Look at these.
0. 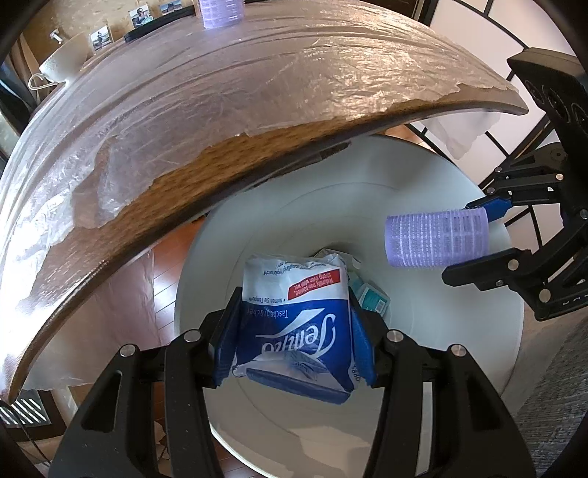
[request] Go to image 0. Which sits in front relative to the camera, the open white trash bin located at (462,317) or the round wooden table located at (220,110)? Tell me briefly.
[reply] the round wooden table
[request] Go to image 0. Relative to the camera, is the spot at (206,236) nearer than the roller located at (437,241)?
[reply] Nope.
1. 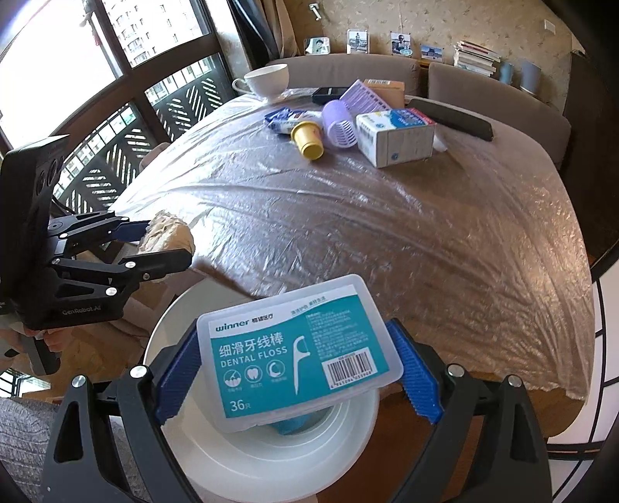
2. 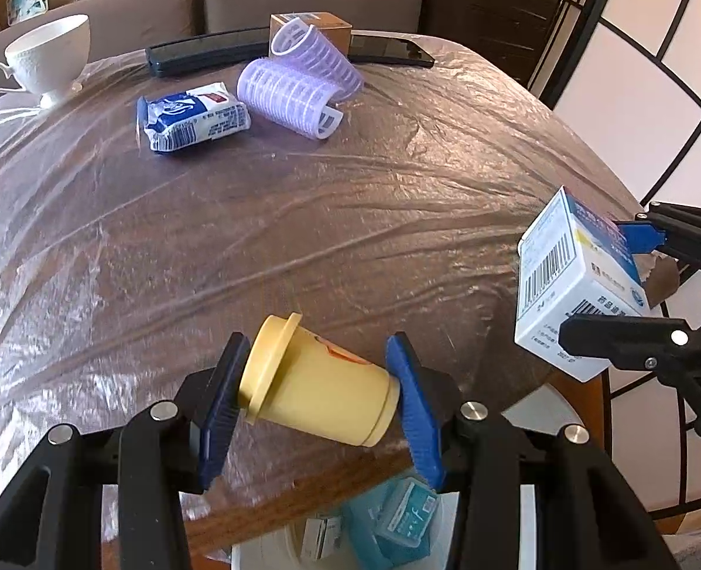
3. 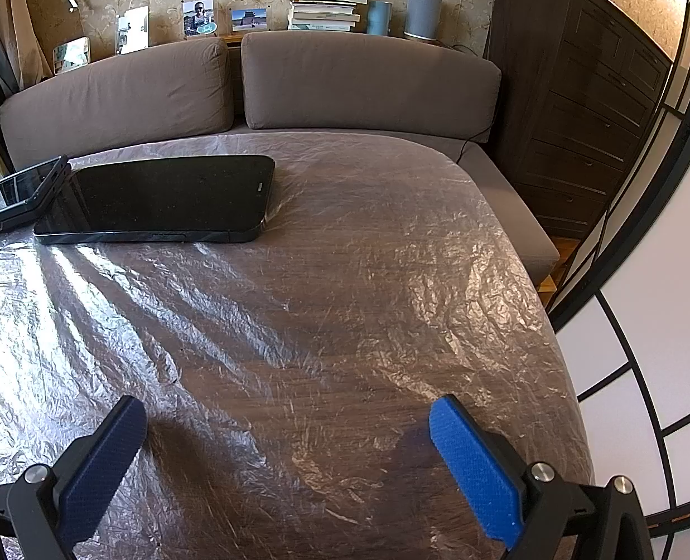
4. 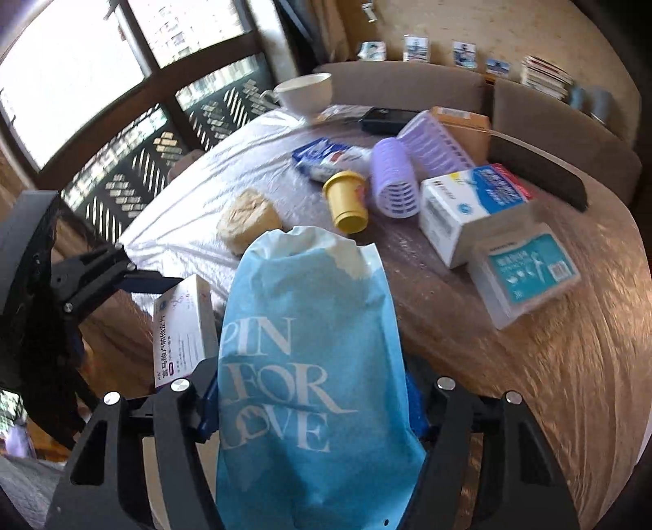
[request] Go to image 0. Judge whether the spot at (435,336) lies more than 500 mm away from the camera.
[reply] Nope.
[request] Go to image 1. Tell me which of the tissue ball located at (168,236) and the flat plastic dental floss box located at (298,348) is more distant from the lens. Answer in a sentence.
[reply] That would be the tissue ball.
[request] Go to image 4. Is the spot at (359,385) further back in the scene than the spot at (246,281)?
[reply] Nope.
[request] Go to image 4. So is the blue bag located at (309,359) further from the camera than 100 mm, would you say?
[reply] Nope.
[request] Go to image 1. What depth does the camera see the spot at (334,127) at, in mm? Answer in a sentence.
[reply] Its depth is about 231 mm.
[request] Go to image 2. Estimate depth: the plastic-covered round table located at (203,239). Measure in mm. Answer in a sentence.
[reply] The plastic-covered round table located at (203,239) sits about 166 mm away.
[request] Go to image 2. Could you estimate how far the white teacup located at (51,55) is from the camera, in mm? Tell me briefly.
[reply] Looks like 158 mm.
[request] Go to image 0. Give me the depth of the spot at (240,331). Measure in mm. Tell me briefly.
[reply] About 93 mm from the camera.
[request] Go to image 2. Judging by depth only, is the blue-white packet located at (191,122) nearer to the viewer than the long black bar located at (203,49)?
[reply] Yep.
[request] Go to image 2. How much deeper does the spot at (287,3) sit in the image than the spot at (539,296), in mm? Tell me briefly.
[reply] Approximately 842 mm.
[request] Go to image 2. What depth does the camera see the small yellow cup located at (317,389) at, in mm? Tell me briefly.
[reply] About 89 mm.
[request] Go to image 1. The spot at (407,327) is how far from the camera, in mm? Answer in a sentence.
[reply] That's 138 mm.
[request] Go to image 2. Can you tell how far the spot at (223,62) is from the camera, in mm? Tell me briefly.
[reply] 259 mm.
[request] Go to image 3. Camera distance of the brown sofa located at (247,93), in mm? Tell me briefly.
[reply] 988 mm or so.
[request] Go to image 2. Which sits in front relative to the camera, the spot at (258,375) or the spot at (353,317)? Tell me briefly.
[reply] The spot at (258,375), I think.
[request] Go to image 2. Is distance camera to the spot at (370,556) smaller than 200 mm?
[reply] Nope.
